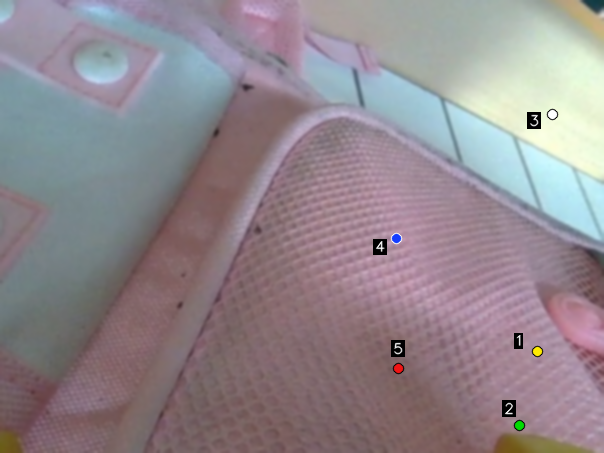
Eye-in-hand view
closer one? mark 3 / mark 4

Mark 4

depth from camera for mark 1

11.7cm

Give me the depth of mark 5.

10.0cm

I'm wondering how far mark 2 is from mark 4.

4.1cm

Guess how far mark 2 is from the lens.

10.5cm

